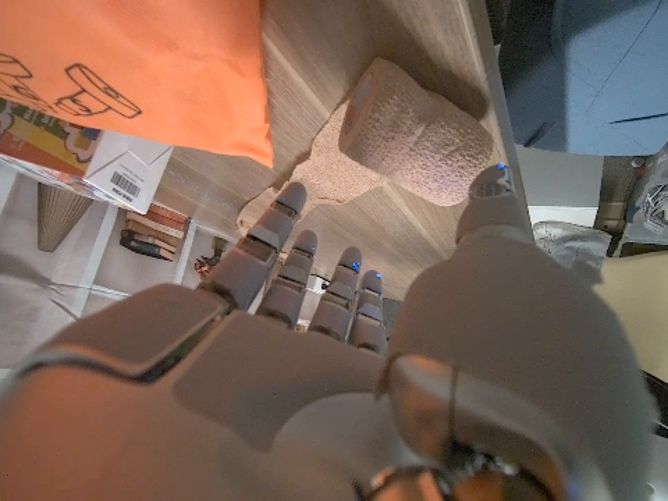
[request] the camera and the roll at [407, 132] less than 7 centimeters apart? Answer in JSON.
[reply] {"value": false}
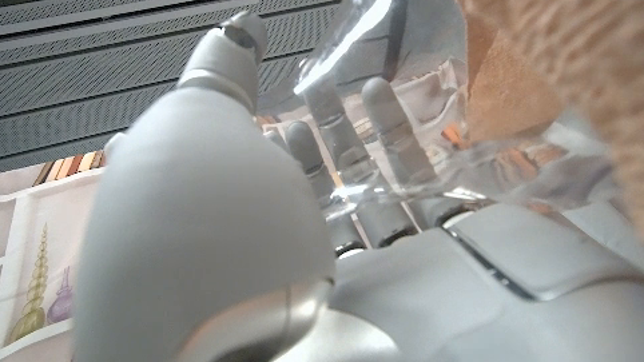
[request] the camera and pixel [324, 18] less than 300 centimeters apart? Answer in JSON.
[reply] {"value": true}
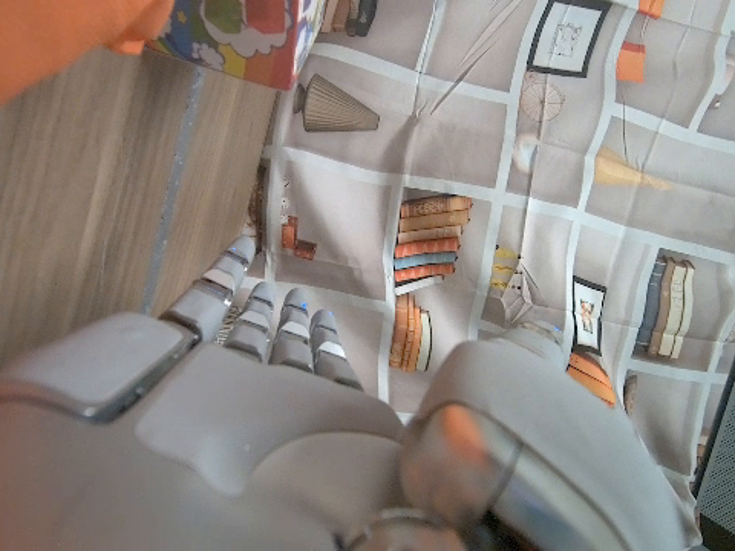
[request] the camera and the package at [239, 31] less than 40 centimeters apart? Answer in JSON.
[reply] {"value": true}
